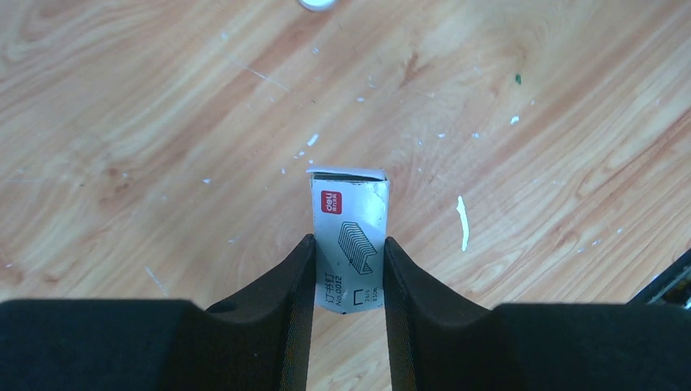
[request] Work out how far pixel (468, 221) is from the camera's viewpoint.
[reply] 22.0 centimeters
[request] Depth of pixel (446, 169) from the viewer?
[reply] 21.9 centimeters
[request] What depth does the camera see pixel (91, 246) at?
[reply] 21.7 centimeters
